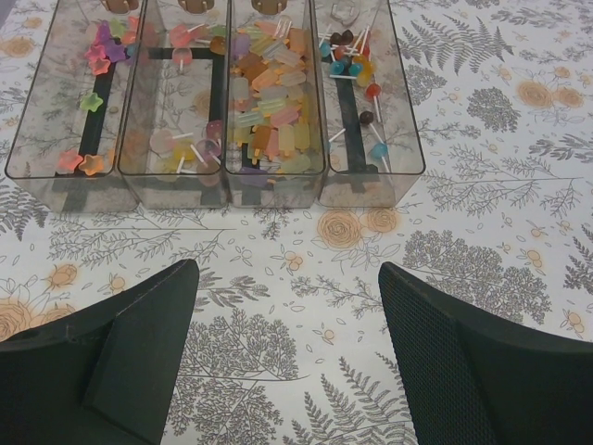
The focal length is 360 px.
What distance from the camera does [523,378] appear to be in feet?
0.187

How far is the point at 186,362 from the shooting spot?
0.892 ft

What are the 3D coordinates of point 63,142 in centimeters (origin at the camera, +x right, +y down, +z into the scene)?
(-21.2, -7.8, 33.7)

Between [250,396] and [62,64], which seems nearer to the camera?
[250,396]

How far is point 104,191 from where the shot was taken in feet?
0.930

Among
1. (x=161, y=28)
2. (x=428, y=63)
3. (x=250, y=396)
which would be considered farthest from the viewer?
(x=428, y=63)

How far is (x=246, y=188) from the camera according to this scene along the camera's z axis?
0.294m

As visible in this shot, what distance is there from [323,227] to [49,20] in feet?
1.266

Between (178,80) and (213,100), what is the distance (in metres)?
0.047

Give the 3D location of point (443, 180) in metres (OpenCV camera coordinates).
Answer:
(0.150, -0.044, 0.352)

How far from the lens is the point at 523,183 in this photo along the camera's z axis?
35.7cm

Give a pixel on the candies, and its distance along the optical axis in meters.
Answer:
(270, 103), 0.364 meters

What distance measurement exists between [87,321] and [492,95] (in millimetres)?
450

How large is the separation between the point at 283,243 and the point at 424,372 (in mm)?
222

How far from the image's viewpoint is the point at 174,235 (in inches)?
12.26

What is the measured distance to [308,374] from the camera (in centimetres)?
27.4

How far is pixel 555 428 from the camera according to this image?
0.181 feet

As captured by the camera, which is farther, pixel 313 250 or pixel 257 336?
pixel 313 250

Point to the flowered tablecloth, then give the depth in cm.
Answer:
[482, 149], 36.9 cm
